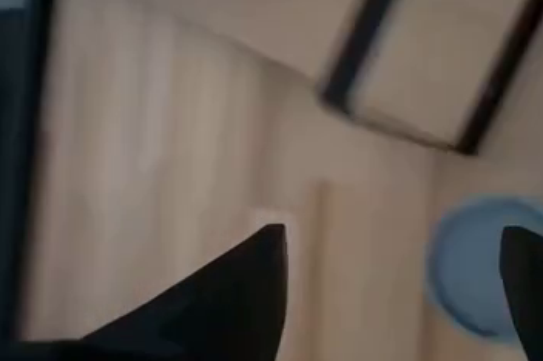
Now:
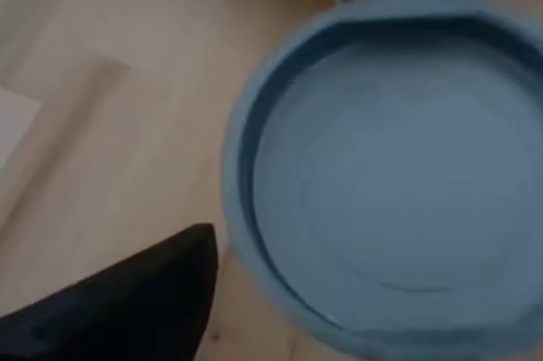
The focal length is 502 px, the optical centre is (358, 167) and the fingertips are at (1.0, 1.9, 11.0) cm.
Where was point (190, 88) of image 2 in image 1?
[375, 189]
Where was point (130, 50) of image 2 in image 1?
[330, 171]
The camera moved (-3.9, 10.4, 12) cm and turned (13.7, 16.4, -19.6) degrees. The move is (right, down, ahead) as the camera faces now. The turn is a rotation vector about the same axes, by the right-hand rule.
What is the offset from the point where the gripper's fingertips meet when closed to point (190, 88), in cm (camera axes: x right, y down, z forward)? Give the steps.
Match in image 1: (375, 189)
Lens distortion: small
Without the rotation = (375, 189) rotated by (-13.7, -16.4, 19.6) degrees = (198, 293)
Shift in y = 293 - 88 = 205 px
Pixels from centre = 293 - 167 = 126 px
Depth = (focal length * move down - pixels from centre * move ahead) / shift = (502 * 10.4 - 126 * 12) / 205 = (5220.8 - 1512) / 205 = 3708.8 / 205 = 18.1 cm
Right of the camera = (x - centre x) * depth / focal length = (190 - 358) * 18.1 / 502 = -6.1 cm
Down from the camera = (y - centre y) * depth / focal length = (88 - 167) * 18.1 / 502 = -2.8 cm
Offset = (right, down, depth) - fingertips = (-6.1, -2.8, 18.1) - (1.0, 1.9, 11.0) = (-7.1, -4.7, 7.1) cm
Between the fingers? no
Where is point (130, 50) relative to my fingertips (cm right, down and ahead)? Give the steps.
Match in image 1: (330, 171)
Lens distortion: small
Without the rotation = (330, 171) rotated by (-13.7, -16.4, 19.6) degrees = (157, 259)
Shift in y = 259 - 50 = 209 px
Pixels from centre = 259 - 167 = 92 px
Depth = (focal length * move down - pixels from centre * move ahead) / shift = (502 * 10.4 - 92 * 12) / 209 = (5220.8 - 1104) / 209 = 4116.8 / 209 = 19.7 cm
Right of the camera = (x - centre x) * depth / focal length = (130 - 358) * 19.7 / 502 = -8.9 cm
Down from the camera = (y - centre y) * depth / focal length = (50 - 167) * 19.7 / 502 = -4.6 cm
Offset = (right, down, depth) - fingertips = (-8.9, -4.6, 19.7) - (1.0, 1.9, 11.0) = (-9.9, -6.5, 8.7) cm
Between the fingers? no
